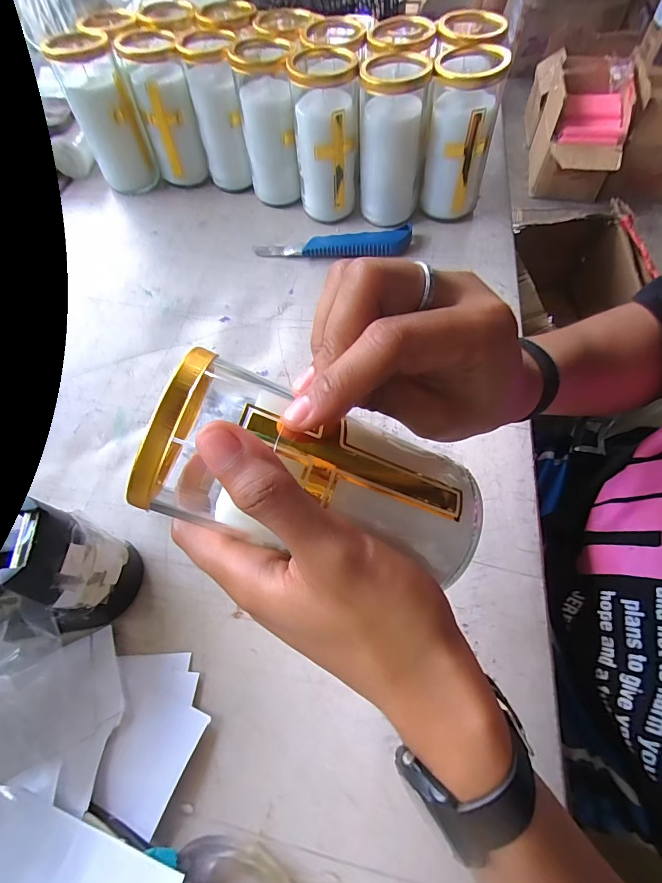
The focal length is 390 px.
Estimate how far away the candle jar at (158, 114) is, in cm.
46.6
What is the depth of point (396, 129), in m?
0.383
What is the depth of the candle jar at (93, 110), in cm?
46.1
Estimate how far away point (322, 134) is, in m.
0.396
